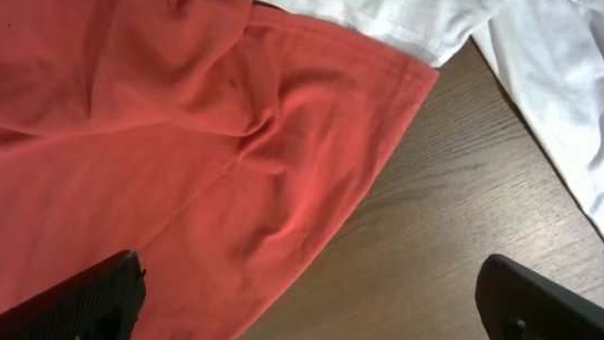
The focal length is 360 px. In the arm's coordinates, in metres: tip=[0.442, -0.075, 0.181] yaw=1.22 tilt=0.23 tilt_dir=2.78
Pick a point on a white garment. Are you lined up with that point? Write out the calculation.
White garment: pixel (558, 2)
Going straight down, the gripper lands at: (310, 136)
Offset right in the image ≈ 0.171 m
Offset up in the image ≈ 0.098 m
Image right, in the arm's axes = (cos(yaw), sin(yaw)) = (cos(1.22), sin(1.22)) = (0.344, 0.939)
Image up, in the arm's axes = (-sin(yaw), cos(yaw)) = (-0.939, 0.344)
Move = offset right × image right + offset up × image up = 0.171 × (0.344, 0.939) + 0.098 × (-0.939, 0.344) = (-0.033, 0.194) m
Target = tip + move = (0.442, -0.075) + (-0.033, 0.194) = (0.409, 0.119) m
Length of the move = √((-0.033)² + 0.194²) = 0.197 m
Lined up (within 0.02 m)? 0.197 ≥ 0.02, so no
